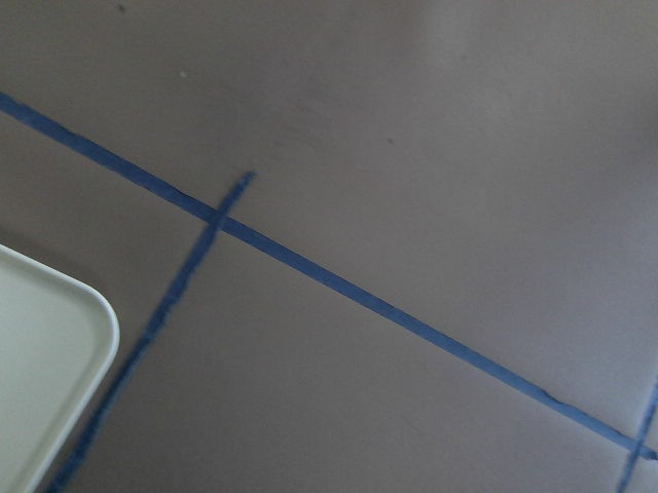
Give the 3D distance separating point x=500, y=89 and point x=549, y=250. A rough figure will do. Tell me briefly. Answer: Roughly 13 centimetres.
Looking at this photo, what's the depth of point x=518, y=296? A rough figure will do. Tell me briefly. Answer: About 38 centimetres.
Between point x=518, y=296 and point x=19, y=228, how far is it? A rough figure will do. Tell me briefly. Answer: Just about 35 centimetres.
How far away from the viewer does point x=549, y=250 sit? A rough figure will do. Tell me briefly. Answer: Roughly 39 centimetres.
